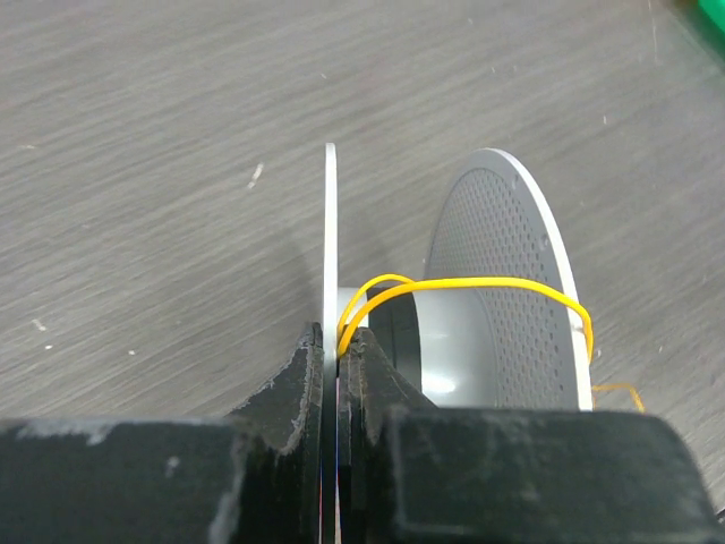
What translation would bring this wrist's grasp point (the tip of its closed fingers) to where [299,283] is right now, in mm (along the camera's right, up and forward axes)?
(-39, 10, 209)

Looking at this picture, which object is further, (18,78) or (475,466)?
(18,78)

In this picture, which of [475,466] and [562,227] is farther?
[562,227]

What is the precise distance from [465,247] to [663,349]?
264 mm

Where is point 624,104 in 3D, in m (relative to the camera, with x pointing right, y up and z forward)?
(0.237, 0.151, 0.446)

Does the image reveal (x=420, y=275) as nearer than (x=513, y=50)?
Yes

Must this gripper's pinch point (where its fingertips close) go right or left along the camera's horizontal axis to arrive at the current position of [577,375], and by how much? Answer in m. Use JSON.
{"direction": "right", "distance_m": 0.060}

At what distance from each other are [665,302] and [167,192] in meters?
0.396

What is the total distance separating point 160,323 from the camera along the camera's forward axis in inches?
13.27

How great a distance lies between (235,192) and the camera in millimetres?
376

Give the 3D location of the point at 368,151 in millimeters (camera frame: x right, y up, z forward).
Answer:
(5, 99, 401)

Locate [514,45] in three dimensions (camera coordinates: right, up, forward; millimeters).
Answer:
(141, 209, 455)

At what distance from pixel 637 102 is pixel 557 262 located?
400 millimetres

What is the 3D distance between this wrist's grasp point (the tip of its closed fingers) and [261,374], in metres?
0.202

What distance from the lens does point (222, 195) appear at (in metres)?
0.374

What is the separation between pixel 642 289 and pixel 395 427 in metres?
0.415

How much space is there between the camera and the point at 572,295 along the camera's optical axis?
13.0cm

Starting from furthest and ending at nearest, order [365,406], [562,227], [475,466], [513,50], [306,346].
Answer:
[513,50]
[562,227]
[306,346]
[365,406]
[475,466]

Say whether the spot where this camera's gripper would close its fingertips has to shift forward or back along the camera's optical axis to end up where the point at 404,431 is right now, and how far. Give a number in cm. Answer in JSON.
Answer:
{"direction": "back", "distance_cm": 11.6}

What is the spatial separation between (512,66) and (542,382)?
1.269 feet

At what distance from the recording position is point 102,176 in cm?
36.8

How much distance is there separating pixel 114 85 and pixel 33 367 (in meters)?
0.232

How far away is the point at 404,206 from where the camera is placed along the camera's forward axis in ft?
1.273

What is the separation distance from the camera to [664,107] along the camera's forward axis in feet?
1.475

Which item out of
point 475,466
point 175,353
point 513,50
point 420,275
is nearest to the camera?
point 475,466

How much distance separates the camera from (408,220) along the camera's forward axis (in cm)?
38.4

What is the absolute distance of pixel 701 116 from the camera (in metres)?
0.451
